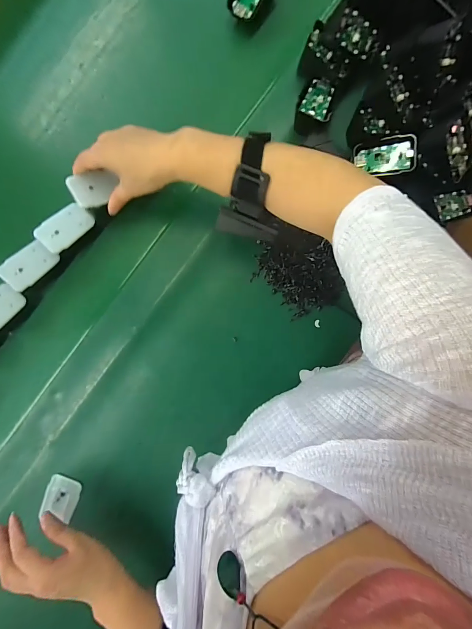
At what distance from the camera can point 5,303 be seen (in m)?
0.396

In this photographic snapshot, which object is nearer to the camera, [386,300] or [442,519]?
[442,519]

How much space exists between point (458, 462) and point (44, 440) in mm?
479

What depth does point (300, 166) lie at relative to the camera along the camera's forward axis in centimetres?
28.5

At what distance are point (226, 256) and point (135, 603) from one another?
426 millimetres

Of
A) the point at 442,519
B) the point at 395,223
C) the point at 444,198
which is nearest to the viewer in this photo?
the point at 442,519

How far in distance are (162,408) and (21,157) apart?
486mm

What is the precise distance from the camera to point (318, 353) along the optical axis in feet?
1.334

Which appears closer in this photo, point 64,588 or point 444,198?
point 64,588

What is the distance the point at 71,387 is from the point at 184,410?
163 millimetres

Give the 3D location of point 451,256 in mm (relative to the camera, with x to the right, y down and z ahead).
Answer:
(143, -38, 203)

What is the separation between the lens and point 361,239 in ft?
0.804

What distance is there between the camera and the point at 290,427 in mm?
241

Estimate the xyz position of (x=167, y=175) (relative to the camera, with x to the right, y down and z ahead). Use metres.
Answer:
(-0.071, -0.145, 0.316)

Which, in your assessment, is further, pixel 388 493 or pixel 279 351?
pixel 279 351

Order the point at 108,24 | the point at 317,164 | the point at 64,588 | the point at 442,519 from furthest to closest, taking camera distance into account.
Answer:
1. the point at 108,24
2. the point at 64,588
3. the point at 317,164
4. the point at 442,519

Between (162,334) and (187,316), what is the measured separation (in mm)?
42

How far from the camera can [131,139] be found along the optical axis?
30.6 cm

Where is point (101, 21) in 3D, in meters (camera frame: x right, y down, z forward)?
(-0.185, -0.404, 0.418)

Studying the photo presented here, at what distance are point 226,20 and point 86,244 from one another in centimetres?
36.7

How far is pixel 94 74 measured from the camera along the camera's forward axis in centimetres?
42.2

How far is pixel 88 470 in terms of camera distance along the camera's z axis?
16.07 inches

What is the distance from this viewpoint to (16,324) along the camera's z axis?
0.422 meters
